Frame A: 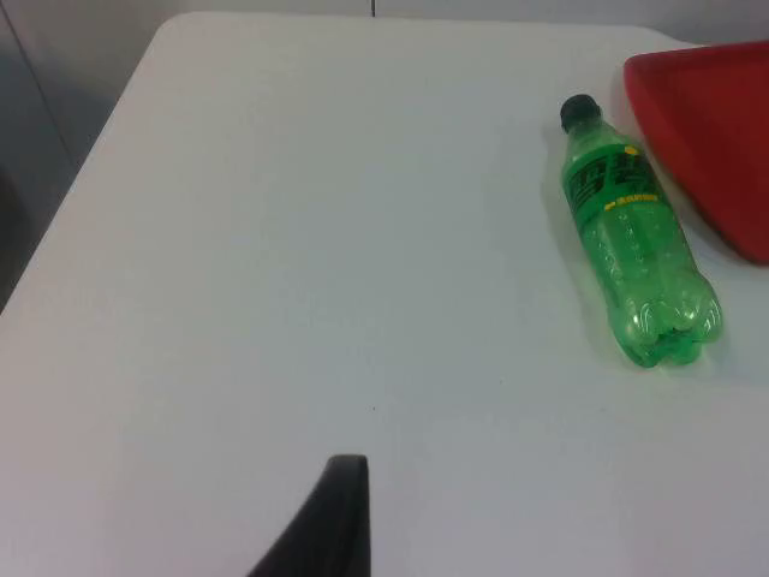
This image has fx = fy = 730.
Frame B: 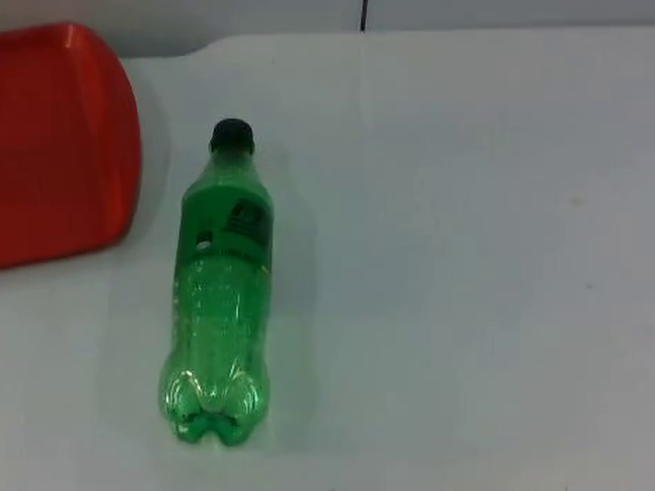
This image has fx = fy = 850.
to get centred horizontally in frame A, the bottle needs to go left.
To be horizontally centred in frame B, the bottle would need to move right.
